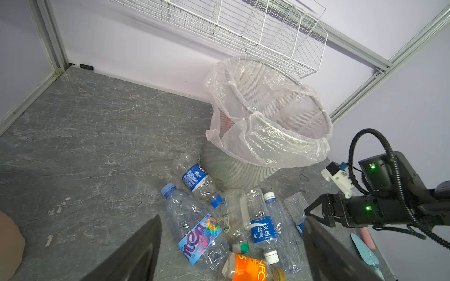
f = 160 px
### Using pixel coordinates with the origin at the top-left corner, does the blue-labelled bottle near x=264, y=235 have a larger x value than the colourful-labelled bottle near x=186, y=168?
Yes

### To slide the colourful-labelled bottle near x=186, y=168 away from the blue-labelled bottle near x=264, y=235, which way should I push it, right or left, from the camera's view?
Left

